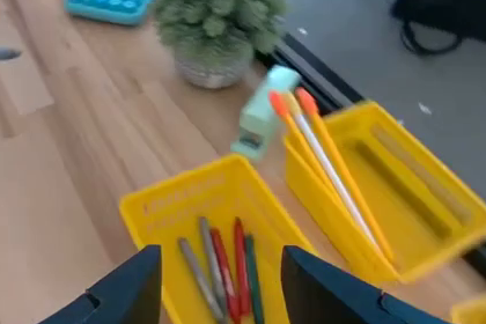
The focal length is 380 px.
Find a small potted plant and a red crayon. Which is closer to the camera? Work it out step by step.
Small potted plant: at (218, 20), depth ≈ 35.0 cm
Red crayon: at (233, 301), depth ≈ 29.7 cm
Depths: 29.7 < 35.0
Answer: red crayon
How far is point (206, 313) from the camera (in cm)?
29.9
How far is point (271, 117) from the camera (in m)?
0.35
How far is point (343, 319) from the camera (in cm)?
7.4
